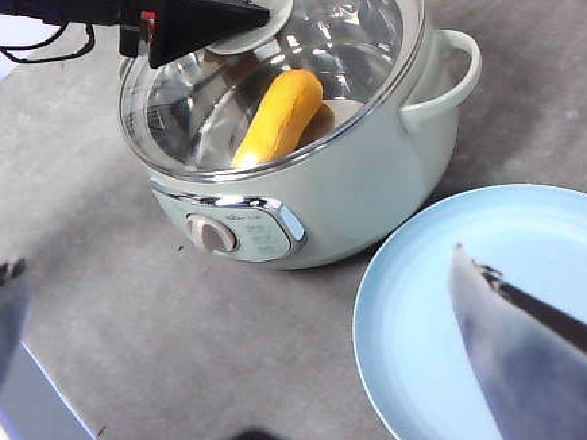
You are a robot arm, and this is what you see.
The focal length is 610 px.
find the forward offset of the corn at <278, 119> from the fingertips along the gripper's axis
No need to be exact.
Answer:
32 centimetres more.
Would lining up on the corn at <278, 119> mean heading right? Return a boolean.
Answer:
True
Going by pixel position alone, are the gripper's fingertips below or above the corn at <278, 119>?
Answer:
The gripper's fingertips appear below the corn at <278, 119> in the photo.
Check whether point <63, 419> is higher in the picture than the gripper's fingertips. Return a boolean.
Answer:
False.
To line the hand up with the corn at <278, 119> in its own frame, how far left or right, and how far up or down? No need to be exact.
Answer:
It's 3 centimetres right and 7 centimetres down in the gripper's frame.
